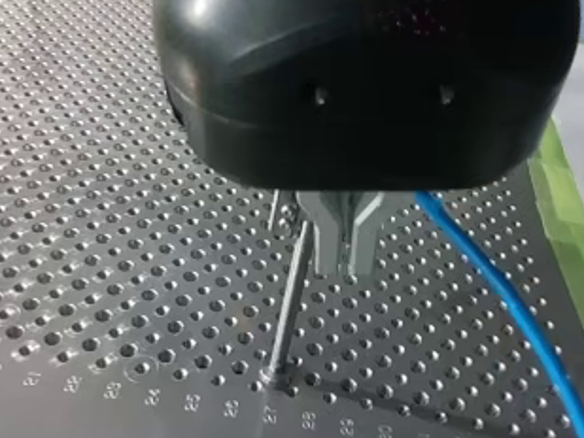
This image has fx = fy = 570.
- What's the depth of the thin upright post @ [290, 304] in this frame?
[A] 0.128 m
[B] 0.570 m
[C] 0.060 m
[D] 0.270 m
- [D]
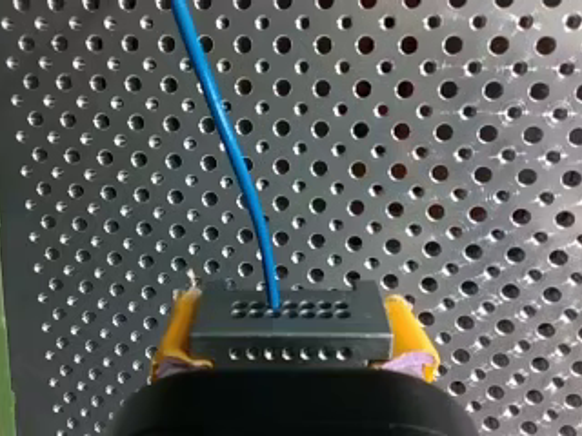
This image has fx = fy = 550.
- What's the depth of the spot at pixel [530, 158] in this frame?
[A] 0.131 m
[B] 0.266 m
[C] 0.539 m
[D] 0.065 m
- [B]
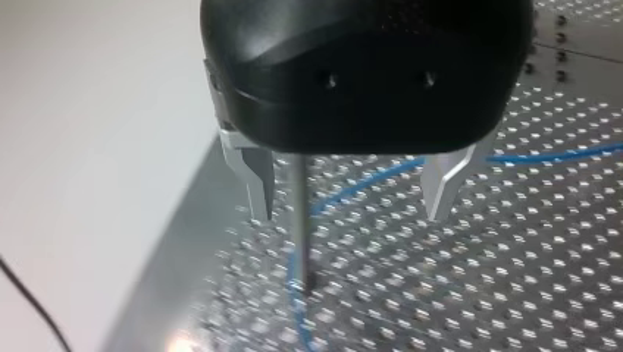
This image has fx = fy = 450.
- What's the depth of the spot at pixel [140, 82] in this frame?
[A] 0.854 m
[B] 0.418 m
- [B]
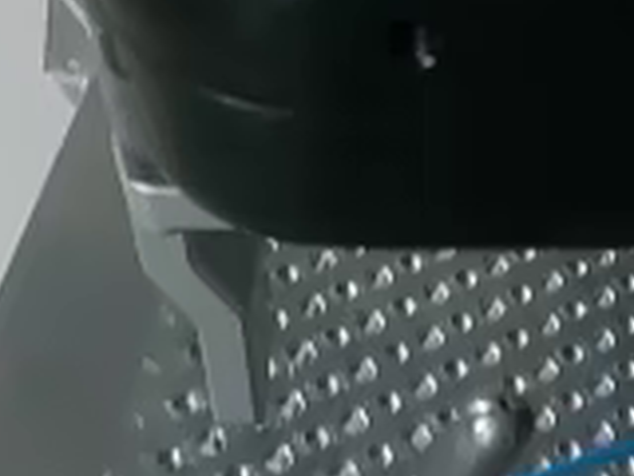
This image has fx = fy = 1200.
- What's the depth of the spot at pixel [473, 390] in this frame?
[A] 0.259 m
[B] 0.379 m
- [B]
